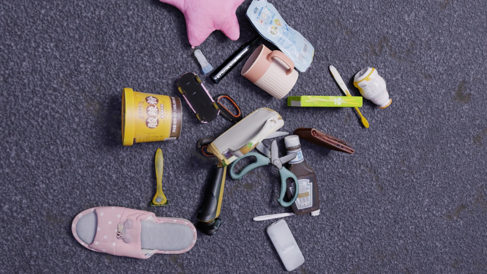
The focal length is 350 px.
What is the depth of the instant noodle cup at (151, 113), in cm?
73.6
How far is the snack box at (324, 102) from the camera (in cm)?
83.8
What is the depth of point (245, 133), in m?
0.702
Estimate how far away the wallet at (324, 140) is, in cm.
84.1
